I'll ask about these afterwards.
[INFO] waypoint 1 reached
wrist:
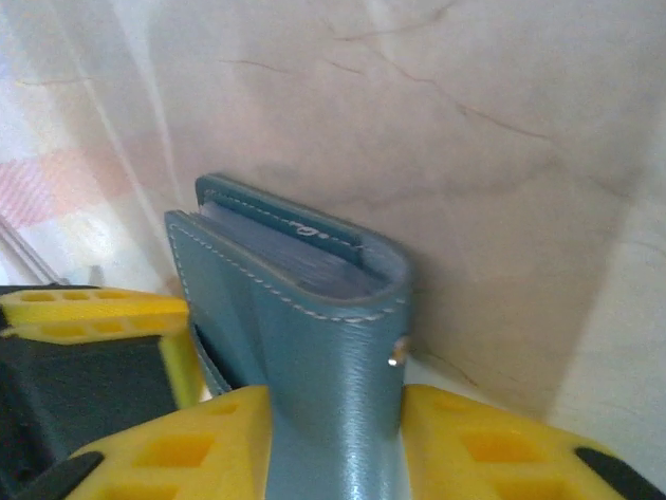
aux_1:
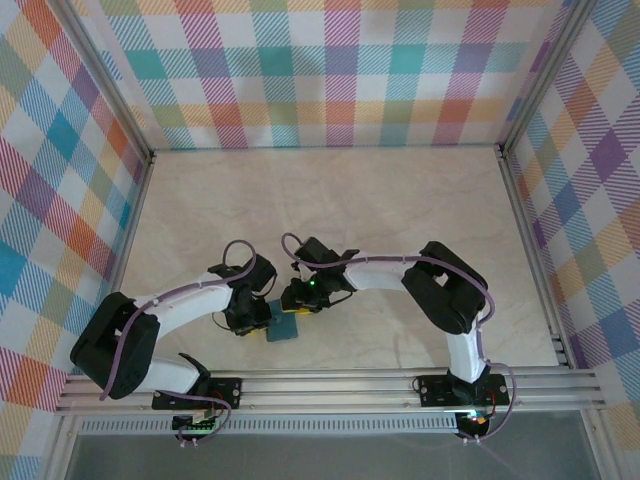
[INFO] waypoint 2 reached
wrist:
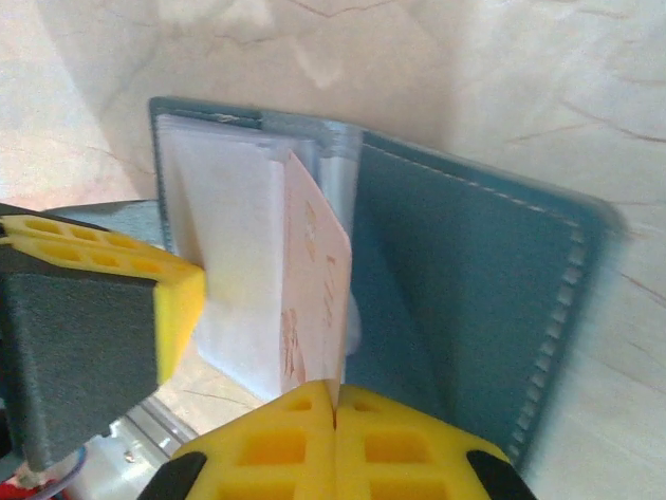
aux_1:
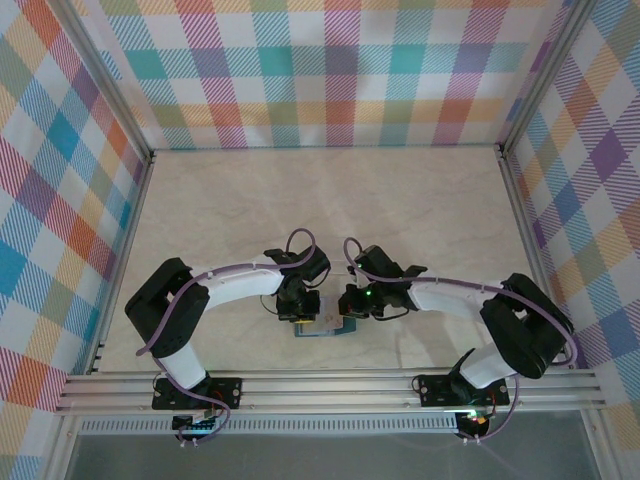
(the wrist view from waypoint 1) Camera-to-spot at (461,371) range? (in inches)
3.4
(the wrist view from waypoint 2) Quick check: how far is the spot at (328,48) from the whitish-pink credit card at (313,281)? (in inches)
2.3
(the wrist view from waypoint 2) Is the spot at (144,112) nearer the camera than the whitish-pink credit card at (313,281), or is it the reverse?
whitish-pink credit card at (313,281)
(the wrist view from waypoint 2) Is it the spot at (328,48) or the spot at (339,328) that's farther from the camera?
spot at (328,48)
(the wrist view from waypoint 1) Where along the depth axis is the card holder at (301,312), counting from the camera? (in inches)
2.9
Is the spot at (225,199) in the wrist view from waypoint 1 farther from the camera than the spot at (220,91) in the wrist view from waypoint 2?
No.
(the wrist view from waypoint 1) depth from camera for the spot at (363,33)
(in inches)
2.8
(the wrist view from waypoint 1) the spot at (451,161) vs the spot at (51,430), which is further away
spot at (51,430)
